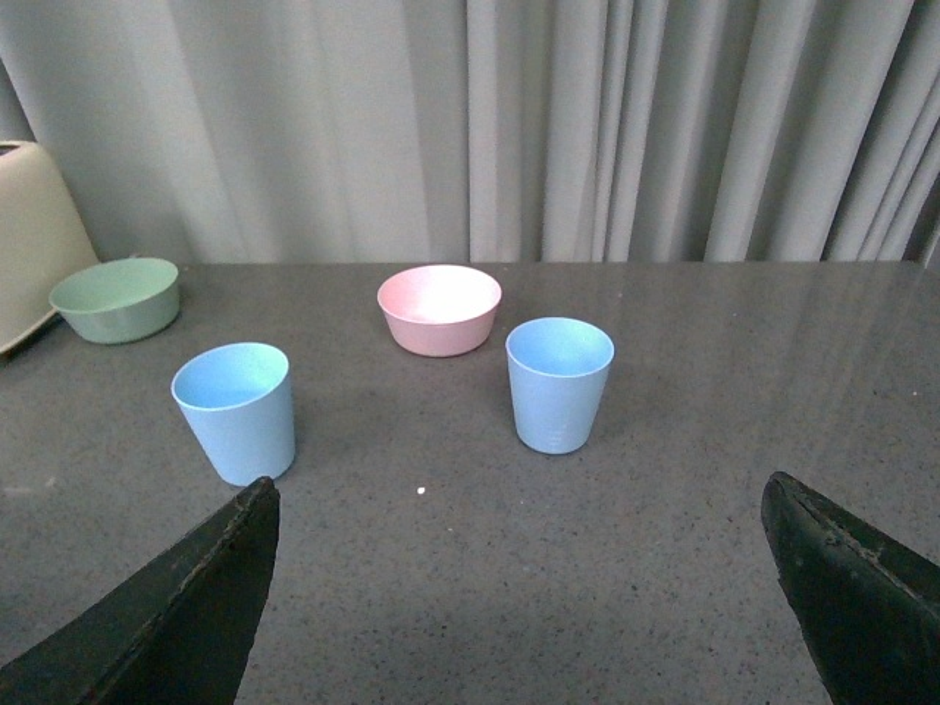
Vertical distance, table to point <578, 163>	13 cm
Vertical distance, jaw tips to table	23 cm
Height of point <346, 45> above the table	25 cm
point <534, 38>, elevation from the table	26 cm
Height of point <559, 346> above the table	6 cm
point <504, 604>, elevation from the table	0 cm
